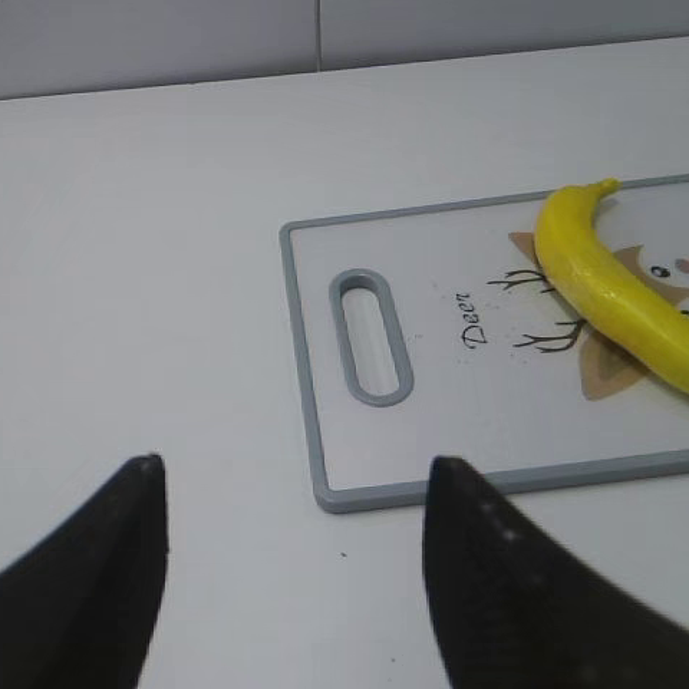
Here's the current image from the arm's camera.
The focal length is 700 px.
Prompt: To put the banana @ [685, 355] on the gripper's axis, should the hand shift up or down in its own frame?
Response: To aim directly at the banana @ [685, 355], the end effector must shift, in its own frame, down.

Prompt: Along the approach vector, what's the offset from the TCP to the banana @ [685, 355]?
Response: The banana @ [685, 355] is 25.0 centimeters ahead.

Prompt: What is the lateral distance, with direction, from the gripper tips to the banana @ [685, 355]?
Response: 21.1 centimeters to the right to line up with the banana @ [685, 355].

